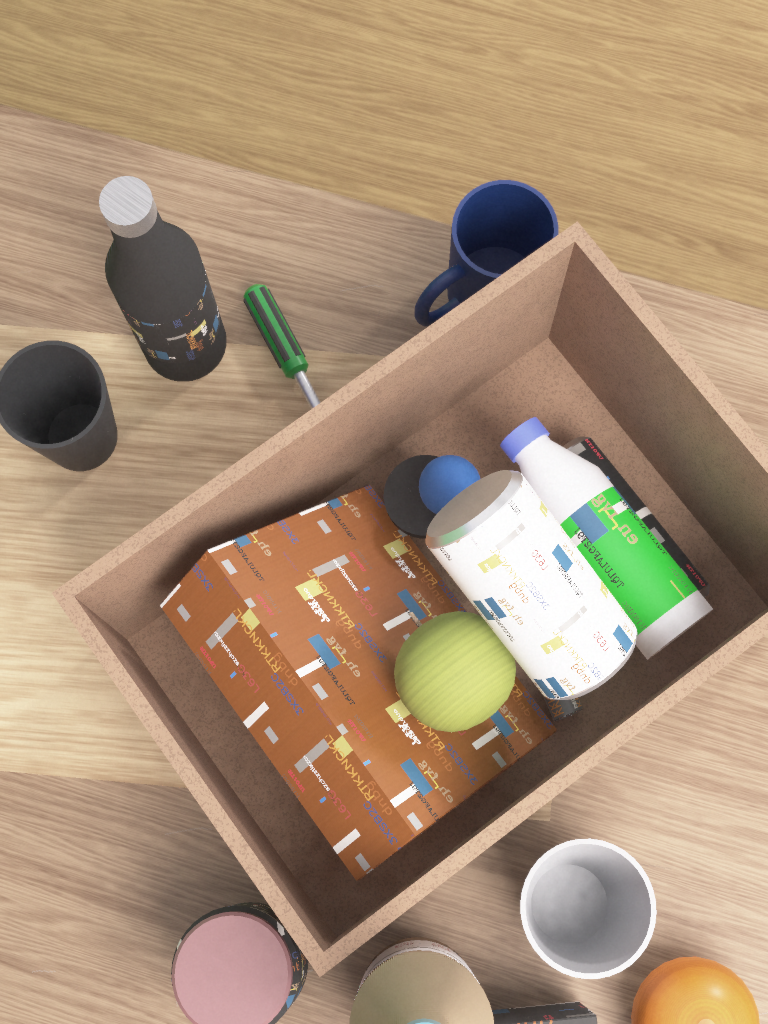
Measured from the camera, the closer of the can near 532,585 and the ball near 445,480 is the can.
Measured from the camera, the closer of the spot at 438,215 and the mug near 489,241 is the mug near 489,241.
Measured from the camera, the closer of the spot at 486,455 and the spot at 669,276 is the spot at 486,455.
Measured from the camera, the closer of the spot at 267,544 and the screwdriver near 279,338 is the spot at 267,544.
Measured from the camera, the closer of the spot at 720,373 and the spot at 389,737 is the spot at 389,737.
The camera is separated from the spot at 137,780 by 98.6 cm.
